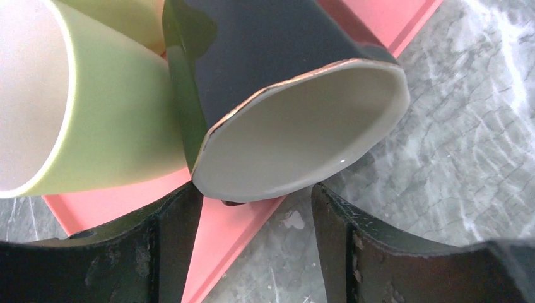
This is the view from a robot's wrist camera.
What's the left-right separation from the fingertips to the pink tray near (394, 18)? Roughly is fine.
right 7 centimeters
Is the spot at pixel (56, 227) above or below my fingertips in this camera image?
below
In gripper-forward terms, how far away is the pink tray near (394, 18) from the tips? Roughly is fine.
7 centimeters
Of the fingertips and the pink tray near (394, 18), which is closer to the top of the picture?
the pink tray near (394, 18)
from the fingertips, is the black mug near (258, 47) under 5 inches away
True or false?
true
